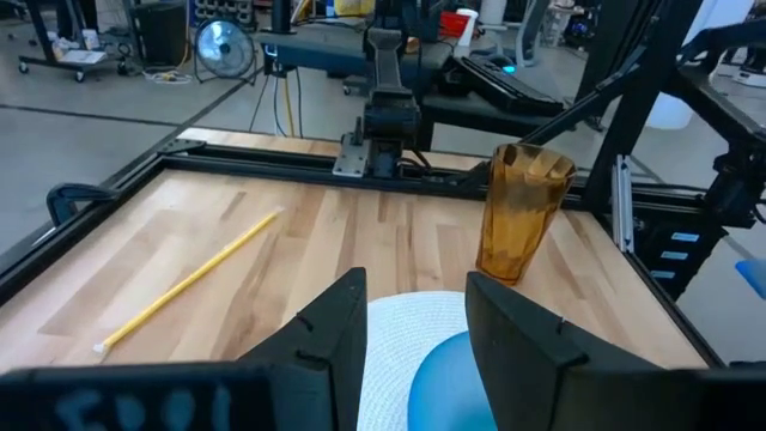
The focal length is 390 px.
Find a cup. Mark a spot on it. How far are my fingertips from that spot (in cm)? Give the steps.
Where the fingertips would meet: at (422, 286), depth ~ 11.0 cm
Cup: at (506, 226), depth ~ 44.3 cm
Ahead = object depth - fingertip depth = 44.3 - 11.0 = 33.3 cm
Right of the fingertips ~ 12.8 cm
Down from the fingertips ~ -1.0 cm
Total distance = sqrt(ahead**2 + right**2 + down**2) = sqrt(33.3**2 + 12.8**2 + (-1.0)**2) = 35.7 cm
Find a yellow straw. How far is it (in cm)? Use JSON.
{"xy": [141, 317], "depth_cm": 37.9}
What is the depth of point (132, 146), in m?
2.482
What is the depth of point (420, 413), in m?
0.282
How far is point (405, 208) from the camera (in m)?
0.607
